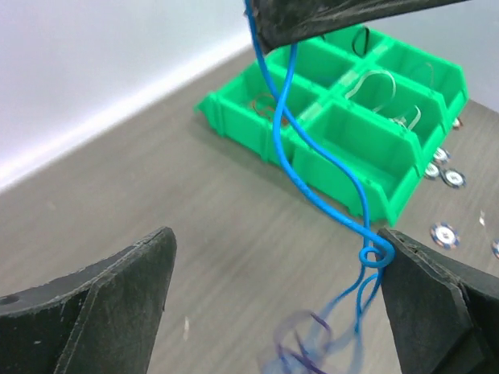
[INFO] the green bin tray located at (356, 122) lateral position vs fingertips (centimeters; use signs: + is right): +11.1
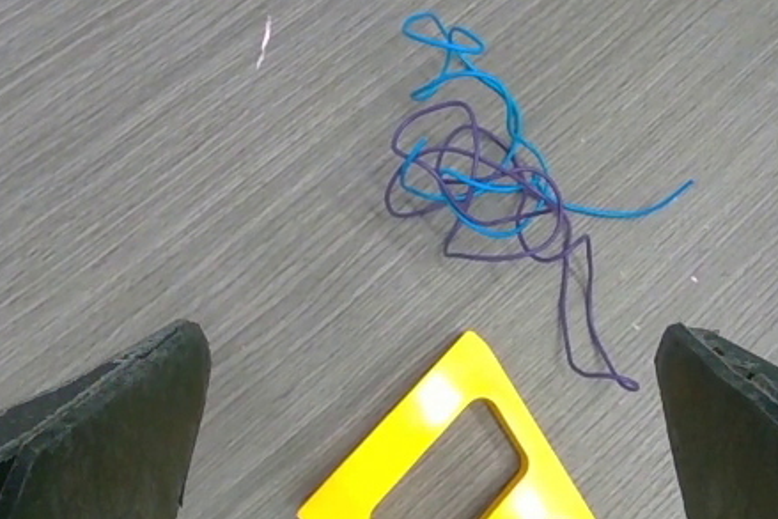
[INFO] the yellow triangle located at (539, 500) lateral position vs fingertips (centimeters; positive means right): +3.4
